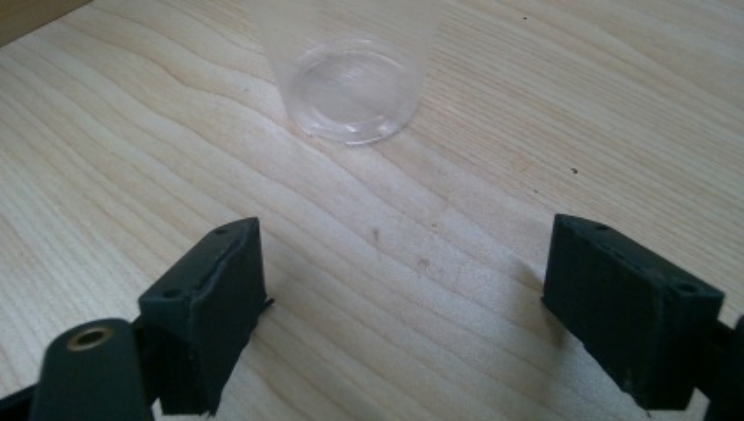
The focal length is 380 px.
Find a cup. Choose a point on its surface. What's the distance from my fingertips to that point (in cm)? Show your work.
Where the fingertips would meet: at (401, 232), depth ~ 11.2 cm
Cup: at (348, 48), depth ~ 9.8 cm
Ahead = object depth - fingertip depth = 9.8 - 11.2 = -1.4 cm
Right of the fingertips ~ -1.5 cm
Down from the fingertips ~ -4.8 cm
Distance = sqrt(ahead**2 + right**2 + down**2) = sqrt((-1.4)**2 + (-1.5)**2 + (-4.8)**2) = 5.2 cm
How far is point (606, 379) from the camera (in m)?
0.09
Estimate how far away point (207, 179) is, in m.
0.12
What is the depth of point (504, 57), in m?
0.15
